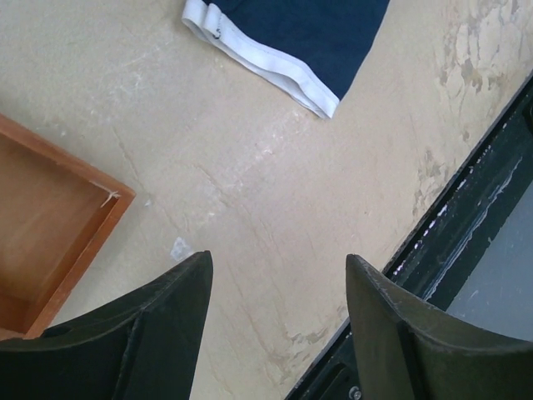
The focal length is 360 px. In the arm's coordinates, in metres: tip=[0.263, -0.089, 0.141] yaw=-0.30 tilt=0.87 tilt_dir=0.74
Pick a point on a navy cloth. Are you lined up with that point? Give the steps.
Navy cloth: at (321, 31)
Spot straight below the gripper: (189, 216)
Error right in the picture ≈ 0.102 m
Error up in the picture ≈ 0.143 m
Picture right, in the arm's axes = (cos(yaw), sin(yaw)) = (cos(-0.30), sin(-0.30)) = (0.955, -0.296)
Picture up, in the arm's axes = (-sin(yaw), cos(yaw)) = (0.296, 0.955)
Move = error right · picture right + error up · picture up = 0.102 · (0.955, -0.296) + 0.143 · (0.296, 0.955) = (0.140, 0.106) m
New position = tip + move = (0.263, -0.089) + (0.140, 0.106) = (0.403, 0.017) m
Length of the move = √(0.140² + 0.106²) = 0.176 m
Lined up (within 0.02 m)? 0.176 ≥ 0.02, so no
